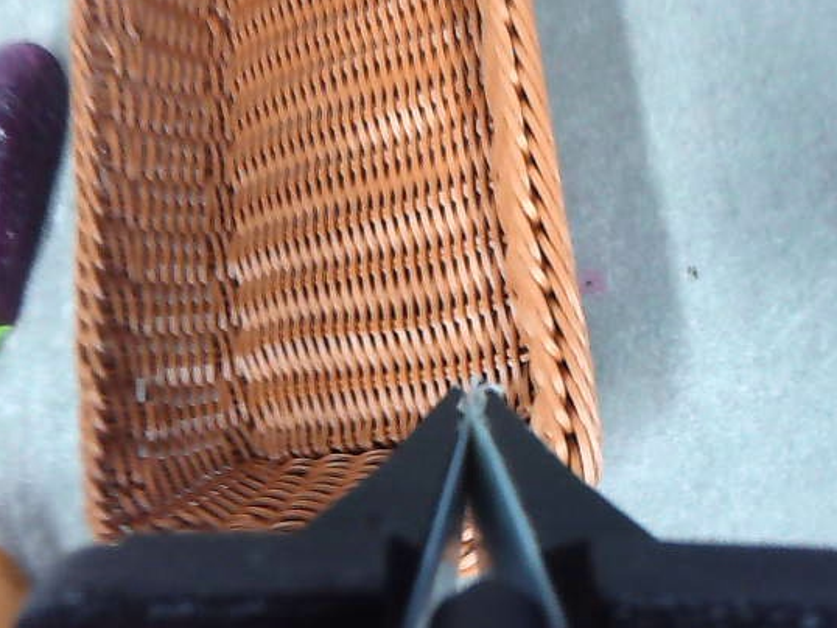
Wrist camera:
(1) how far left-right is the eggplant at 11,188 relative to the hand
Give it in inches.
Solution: left by 9.2
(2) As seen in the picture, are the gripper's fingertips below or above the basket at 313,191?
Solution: below
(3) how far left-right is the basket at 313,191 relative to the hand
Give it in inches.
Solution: left by 2.8
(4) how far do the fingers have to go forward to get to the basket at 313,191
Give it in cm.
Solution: 17.5
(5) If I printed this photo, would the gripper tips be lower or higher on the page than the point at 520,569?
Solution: higher
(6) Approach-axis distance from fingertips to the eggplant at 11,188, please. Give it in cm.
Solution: 23.0
